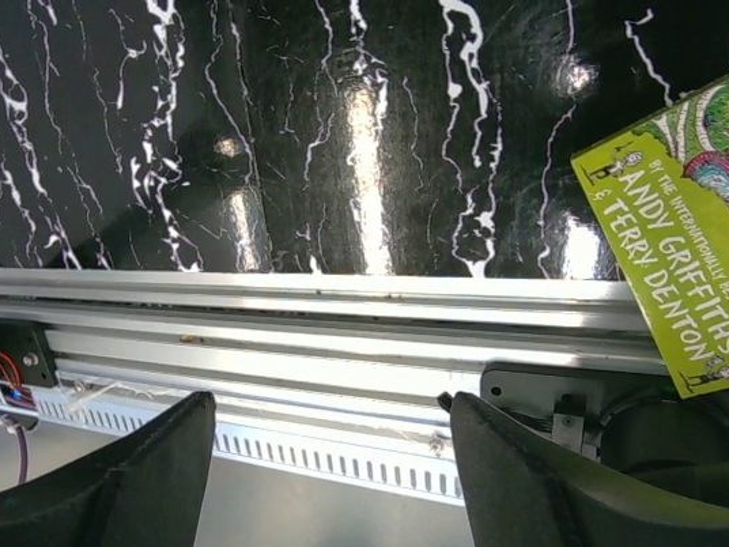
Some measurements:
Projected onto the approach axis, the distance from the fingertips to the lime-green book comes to 12 cm.
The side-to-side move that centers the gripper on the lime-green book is 15 cm to the right.
